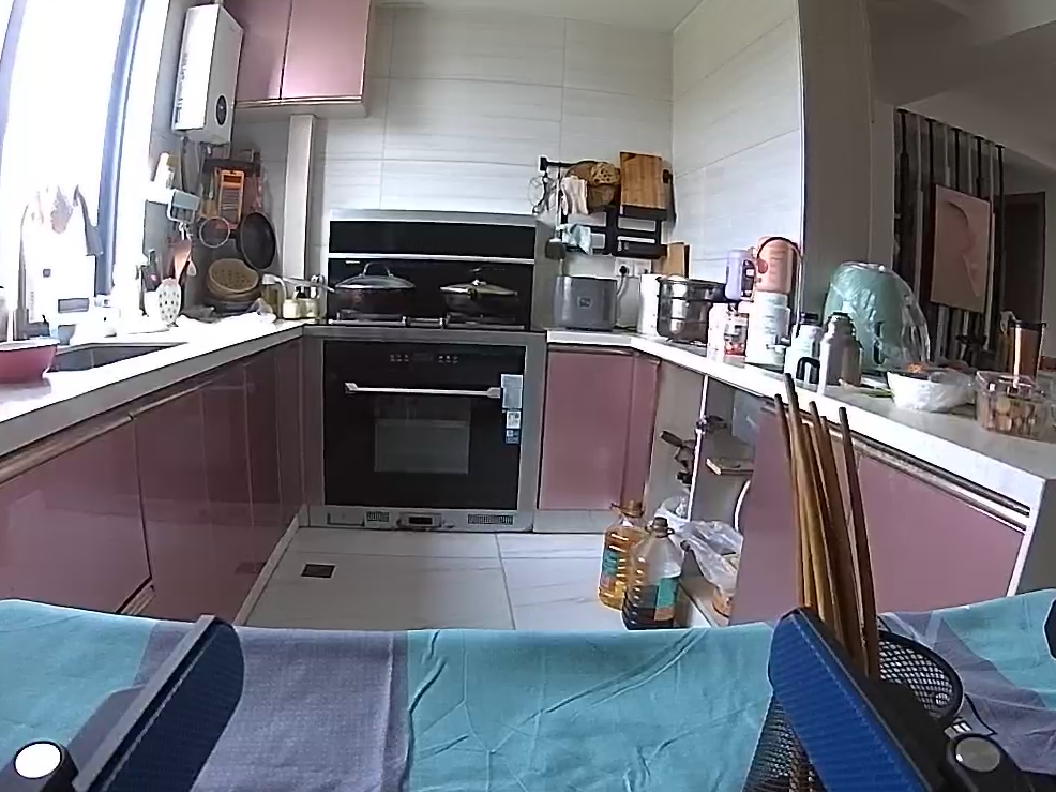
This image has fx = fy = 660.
Query: What's the actual width across the oven at (425, 422)?
Options: 0.5 m | 0.9 m
Result: 0.9 m
